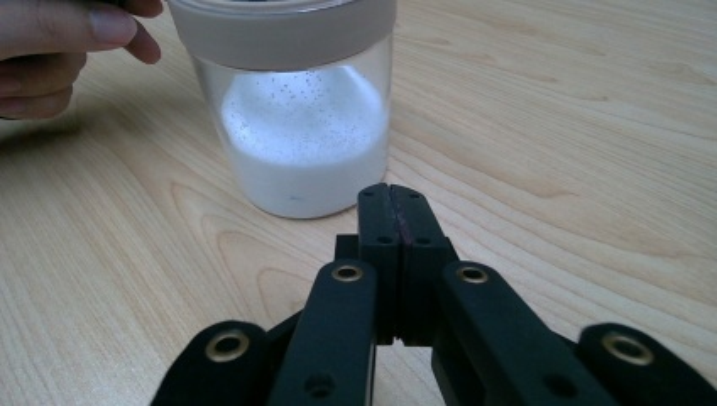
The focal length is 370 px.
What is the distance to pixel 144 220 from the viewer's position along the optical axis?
0.564 ft

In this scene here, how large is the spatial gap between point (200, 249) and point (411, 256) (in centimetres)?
11.6

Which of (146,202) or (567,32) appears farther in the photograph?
(567,32)

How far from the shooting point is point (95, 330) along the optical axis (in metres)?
0.137

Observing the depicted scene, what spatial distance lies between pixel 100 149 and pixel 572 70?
0.305 meters

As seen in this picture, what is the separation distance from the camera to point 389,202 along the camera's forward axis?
0.098 meters

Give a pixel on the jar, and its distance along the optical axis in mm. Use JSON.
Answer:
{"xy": [303, 127], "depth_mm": 128}

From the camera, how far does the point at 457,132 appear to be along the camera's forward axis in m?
0.211

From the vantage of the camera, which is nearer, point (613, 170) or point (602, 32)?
point (613, 170)

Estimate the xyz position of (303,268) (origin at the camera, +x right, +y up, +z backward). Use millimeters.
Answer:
(-23, -27, -153)

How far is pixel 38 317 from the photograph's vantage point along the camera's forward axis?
141 mm

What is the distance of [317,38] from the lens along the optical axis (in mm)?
106

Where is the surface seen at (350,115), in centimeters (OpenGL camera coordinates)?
(-0.3, 3.2, -13.6)

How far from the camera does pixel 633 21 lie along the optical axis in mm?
302

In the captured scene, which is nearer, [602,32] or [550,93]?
[550,93]

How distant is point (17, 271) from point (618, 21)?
0.430m

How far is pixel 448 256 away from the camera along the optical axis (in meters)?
0.078
